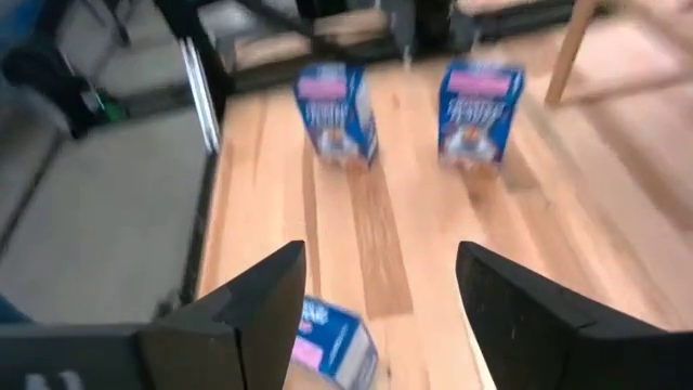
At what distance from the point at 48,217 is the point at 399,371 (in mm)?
1855

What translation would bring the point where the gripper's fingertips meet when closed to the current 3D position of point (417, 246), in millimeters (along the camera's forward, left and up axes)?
(267, -62, -36)

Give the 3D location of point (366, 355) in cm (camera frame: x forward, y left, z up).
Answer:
(26.1, -1.2, -12.0)

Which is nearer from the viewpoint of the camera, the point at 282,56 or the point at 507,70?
the point at 507,70

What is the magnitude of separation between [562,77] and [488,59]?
0.143 metres

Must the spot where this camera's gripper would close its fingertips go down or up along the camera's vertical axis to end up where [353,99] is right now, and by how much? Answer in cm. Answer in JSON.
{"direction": "up", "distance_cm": 11.9}

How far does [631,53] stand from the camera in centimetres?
49.3

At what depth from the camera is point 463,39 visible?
54.4 cm

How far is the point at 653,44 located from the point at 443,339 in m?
0.525

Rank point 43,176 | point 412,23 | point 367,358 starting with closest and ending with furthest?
point 367,358 → point 412,23 → point 43,176

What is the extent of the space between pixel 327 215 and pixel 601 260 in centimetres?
28.5

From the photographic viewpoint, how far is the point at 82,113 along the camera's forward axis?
0.574 metres

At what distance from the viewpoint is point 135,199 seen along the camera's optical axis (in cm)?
149.8

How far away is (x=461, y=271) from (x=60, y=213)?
1951 millimetres

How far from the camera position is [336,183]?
0.449 meters

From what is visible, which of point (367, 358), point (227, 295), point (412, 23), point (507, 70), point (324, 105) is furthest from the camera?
point (412, 23)

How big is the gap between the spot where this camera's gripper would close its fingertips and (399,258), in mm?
270

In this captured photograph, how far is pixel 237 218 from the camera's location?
44.3 cm

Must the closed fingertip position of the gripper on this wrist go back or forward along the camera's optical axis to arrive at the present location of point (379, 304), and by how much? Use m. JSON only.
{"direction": "forward", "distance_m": 0.236}

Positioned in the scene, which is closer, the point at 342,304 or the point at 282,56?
the point at 342,304

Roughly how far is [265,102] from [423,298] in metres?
0.408

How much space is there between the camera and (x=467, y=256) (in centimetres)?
9.7

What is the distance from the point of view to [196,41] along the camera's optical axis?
50.7cm

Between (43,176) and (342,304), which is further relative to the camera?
(43,176)

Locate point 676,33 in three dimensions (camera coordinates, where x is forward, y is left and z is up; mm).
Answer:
(269, -253, 126)

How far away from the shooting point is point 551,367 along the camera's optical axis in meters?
0.063

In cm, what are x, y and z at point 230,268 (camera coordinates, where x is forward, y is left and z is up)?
(40.1, 13.8, -8.3)
